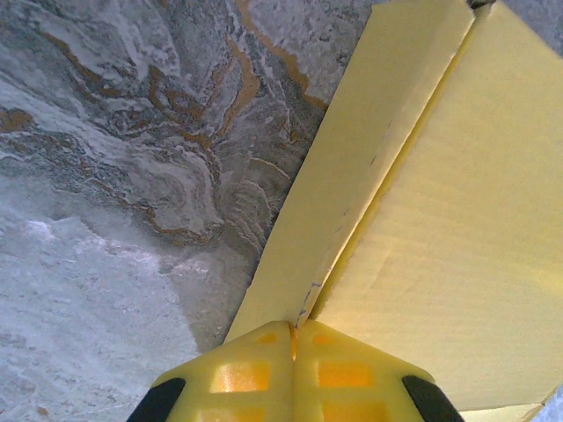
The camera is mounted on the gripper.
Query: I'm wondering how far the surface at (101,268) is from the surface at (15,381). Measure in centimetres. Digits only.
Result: 4.5
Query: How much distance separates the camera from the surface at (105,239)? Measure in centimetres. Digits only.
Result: 8.9
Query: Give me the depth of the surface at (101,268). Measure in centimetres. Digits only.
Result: 9.3
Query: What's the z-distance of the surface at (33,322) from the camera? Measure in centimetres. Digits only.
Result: 9.3
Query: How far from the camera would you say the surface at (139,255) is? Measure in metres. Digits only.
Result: 0.095
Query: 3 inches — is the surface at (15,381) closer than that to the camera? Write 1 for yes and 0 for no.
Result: 0
